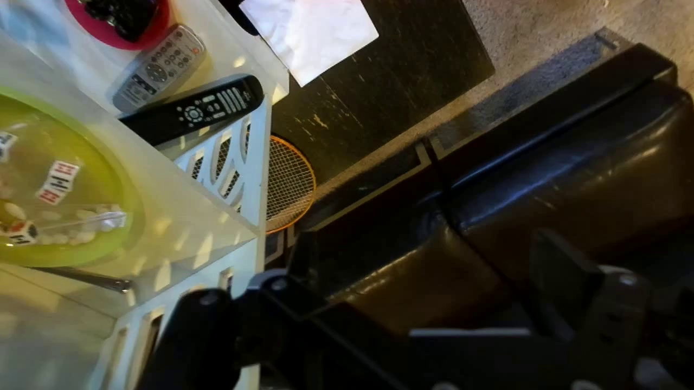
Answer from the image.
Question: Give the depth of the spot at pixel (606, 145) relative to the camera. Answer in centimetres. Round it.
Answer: It's about 91 cm away.

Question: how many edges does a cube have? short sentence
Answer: A cube has 12 edges.

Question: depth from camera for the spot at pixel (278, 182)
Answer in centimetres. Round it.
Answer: 87 cm or so.

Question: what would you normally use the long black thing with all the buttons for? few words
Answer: controlling a TV

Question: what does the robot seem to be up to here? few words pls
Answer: reaching around near a table

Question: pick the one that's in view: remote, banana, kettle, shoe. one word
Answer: Remote

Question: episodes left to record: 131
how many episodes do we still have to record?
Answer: There are 131 episodes left to record.

